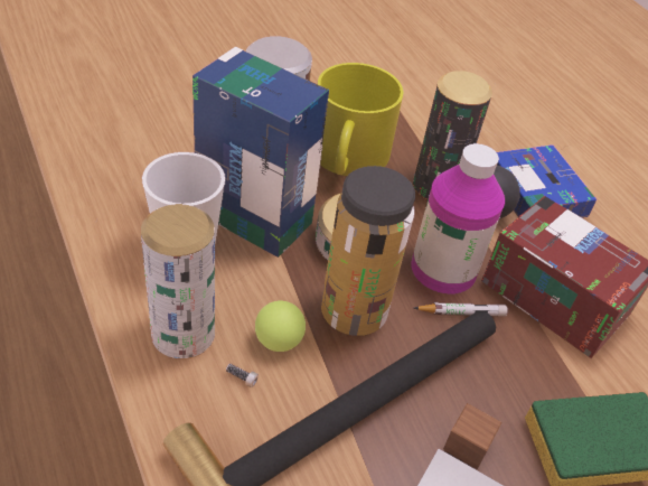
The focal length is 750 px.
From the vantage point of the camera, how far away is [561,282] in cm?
65.2

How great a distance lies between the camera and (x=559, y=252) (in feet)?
2.180

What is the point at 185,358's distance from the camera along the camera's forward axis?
622 millimetres

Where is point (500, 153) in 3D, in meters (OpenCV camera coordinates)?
(0.194, -0.098, 0.823)

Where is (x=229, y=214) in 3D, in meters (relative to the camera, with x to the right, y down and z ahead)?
(-0.090, -0.027, 0.718)

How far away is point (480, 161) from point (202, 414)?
30.6 cm

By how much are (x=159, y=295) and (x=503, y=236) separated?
1.011ft

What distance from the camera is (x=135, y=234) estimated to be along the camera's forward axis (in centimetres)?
72.0

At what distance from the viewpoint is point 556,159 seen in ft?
2.712

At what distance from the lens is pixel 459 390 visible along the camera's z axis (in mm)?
633

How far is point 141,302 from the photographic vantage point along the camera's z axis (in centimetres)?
66.4

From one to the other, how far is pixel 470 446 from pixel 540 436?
0.209ft

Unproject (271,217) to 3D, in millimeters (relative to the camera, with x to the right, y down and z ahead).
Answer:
(-48, -23, 687)

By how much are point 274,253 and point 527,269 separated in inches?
9.22

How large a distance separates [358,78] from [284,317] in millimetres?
326

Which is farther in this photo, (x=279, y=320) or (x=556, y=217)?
(x=556, y=217)

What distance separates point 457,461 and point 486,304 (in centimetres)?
19.7

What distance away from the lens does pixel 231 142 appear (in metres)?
0.657

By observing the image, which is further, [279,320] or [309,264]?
[309,264]

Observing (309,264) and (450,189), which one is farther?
(309,264)

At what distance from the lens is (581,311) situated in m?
0.652
